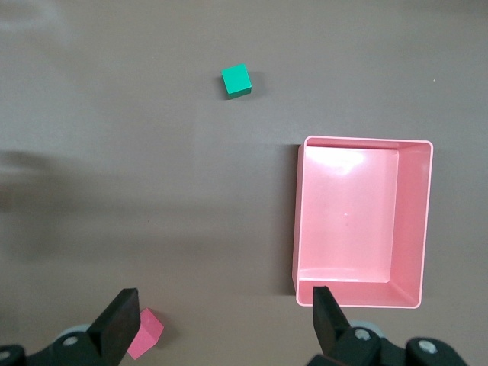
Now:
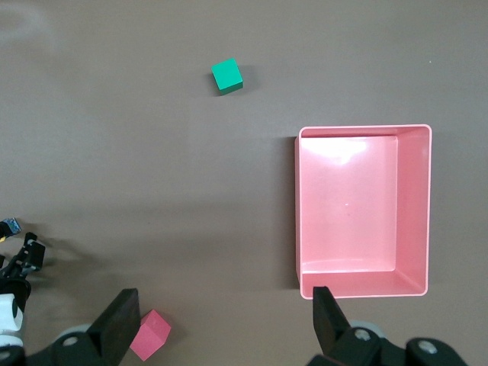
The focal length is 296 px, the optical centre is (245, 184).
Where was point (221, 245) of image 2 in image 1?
[219, 248]
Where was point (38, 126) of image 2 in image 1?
[44, 118]
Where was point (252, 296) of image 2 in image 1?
[247, 300]
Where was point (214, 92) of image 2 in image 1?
[222, 96]
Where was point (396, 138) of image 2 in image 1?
[398, 152]
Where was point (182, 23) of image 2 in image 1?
[195, 25]
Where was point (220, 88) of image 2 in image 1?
[229, 92]
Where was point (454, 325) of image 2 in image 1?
[443, 339]
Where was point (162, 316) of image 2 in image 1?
[156, 315]
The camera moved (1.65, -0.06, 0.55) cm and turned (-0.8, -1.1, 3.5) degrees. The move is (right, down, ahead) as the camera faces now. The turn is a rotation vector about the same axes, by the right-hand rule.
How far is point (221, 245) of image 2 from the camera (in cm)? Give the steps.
Same point in image 1: (219, 248)
Lens distortion: small
Without the rotation = (219, 248) rotated by (0.8, 1.1, -3.5) degrees = (229, 245)
Parallax in x = 229 - 221 = 8 px, too small to triangulate
Depth by eye ≈ 64.9 cm
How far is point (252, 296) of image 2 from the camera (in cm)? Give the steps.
Same point in image 1: (247, 300)
Lens distortion: small
Without the rotation = (247, 300) rotated by (0.8, 1.1, -3.5) degrees = (260, 295)
Parallax in x = 260 - 252 = 8 px, too small to triangulate
Depth by eye ≈ 65.8 cm
